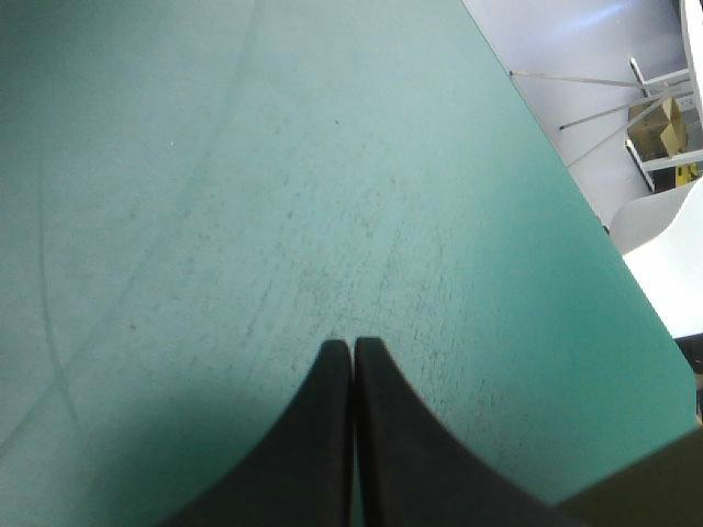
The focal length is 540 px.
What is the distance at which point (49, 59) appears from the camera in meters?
0.238

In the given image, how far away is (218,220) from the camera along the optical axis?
287 millimetres

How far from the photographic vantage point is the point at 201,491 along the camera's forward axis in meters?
0.254

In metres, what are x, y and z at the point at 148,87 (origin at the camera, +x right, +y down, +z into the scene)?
(-0.098, -0.074, 0.271)

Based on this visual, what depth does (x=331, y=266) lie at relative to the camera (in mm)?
344

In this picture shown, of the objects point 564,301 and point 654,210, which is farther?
point 654,210

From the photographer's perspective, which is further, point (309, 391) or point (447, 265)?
point (447, 265)

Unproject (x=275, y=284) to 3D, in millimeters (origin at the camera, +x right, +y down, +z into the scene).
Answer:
(-41, 27, 307)

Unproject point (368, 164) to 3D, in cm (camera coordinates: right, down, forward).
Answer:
(1.5, -5.2, 39.1)

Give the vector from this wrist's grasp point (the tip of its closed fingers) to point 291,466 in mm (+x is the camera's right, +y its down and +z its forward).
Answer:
(-9, -1, -49)

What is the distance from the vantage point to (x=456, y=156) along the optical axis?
1.598ft

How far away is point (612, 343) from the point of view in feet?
2.266

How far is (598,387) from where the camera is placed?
63.1 cm

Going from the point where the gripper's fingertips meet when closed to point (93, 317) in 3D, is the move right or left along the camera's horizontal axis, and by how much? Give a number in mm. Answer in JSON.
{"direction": "left", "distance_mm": 109}

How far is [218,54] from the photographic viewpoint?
30.6 cm

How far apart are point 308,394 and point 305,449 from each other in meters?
0.016

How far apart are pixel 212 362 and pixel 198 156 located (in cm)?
10.6

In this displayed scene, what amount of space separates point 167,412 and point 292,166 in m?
0.157

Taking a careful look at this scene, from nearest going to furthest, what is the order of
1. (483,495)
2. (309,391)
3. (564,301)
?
(483,495)
(309,391)
(564,301)

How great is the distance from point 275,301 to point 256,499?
243 millimetres

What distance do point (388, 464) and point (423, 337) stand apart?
13.27 inches

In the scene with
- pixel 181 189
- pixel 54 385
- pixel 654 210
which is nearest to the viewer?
pixel 54 385

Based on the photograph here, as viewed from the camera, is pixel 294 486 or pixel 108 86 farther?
pixel 108 86

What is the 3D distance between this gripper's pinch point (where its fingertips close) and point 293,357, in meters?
0.194

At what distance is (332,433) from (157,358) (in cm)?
19.2

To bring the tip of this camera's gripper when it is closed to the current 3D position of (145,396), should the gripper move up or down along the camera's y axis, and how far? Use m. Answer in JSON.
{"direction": "down", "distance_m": 0.040}

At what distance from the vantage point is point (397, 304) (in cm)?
38.5
